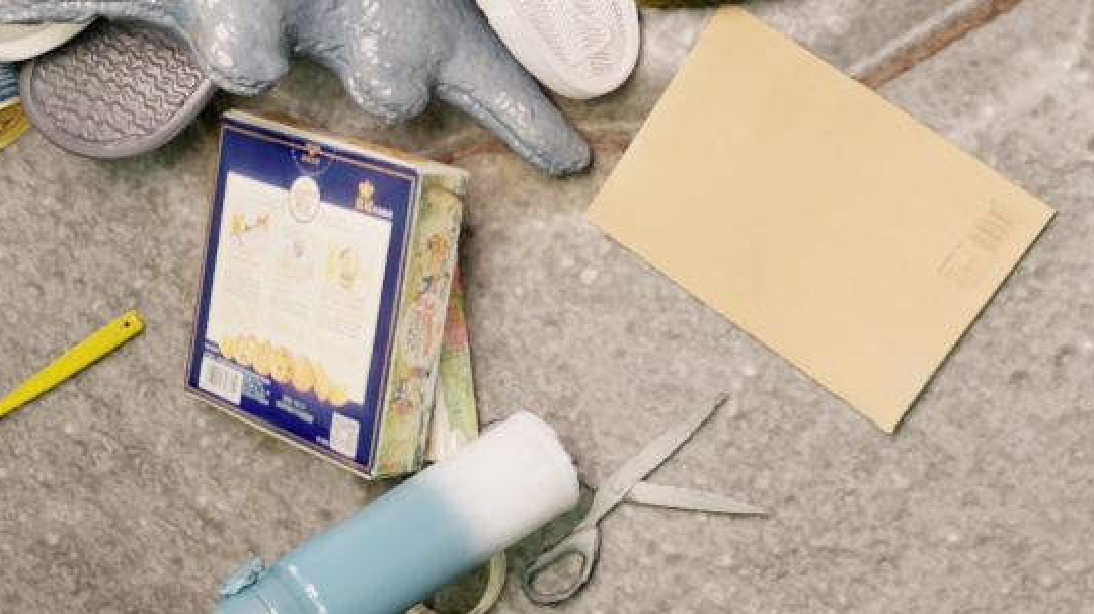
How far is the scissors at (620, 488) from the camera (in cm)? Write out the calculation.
Edges: (526, 599), (747, 502)
Actual span across the line of sight ≈ 14.2 cm
Span in the image = √((747 − 526)² + (599 − 502)²) = 241 px
Focal length ≈ 1860 px
Distance from the camera = focal length × actual span ÷ span in the image = 1860 × 14.2 ÷ 241 = 109.6 cm
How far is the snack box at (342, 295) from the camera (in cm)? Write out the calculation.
Edges: (350, 139), (307, 449)
Actual span across the line of sight ≈ 18.6 cm
Span in the image = √((350 − 307)² + (449 − 139)²) = 313 px
Distance from the camera = focal length × actual span ÷ span in the image = 1860 × 18.6 ÷ 313 = 110.5 cm
